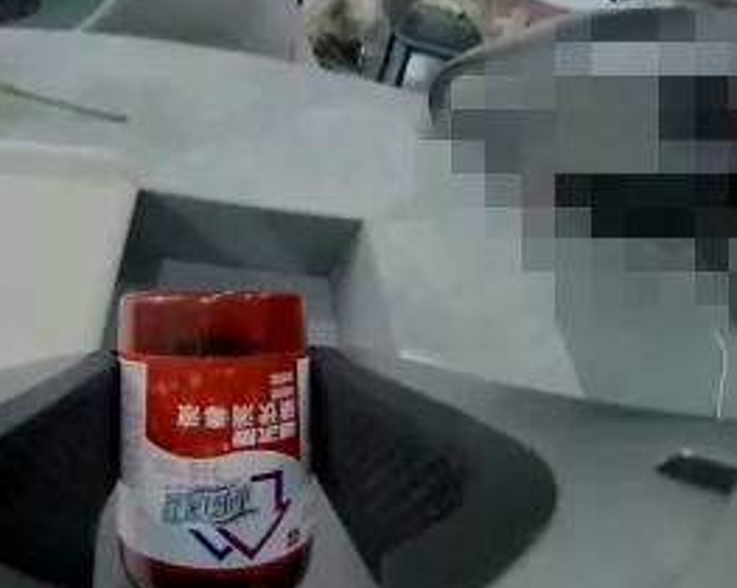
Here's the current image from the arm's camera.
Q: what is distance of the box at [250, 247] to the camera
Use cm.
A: 23.0 cm
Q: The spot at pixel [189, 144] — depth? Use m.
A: 0.298 m
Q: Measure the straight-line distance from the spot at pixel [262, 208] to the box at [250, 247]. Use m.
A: 0.033 m
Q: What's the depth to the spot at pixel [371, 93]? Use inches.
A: 16.8 in
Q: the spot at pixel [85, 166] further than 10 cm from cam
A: yes
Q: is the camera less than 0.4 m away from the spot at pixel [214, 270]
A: yes
